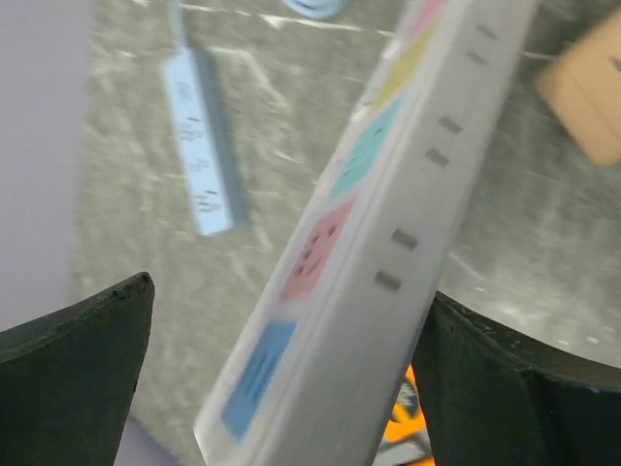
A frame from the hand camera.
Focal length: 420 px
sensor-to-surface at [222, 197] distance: 38 cm.
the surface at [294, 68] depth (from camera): 35 cm.
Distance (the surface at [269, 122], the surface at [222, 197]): 8 cm.
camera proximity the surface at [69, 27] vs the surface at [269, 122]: The surface at [269, 122].
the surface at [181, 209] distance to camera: 45 cm.
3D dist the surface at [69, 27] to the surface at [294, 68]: 32 cm.
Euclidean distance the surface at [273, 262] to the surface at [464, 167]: 28 cm.
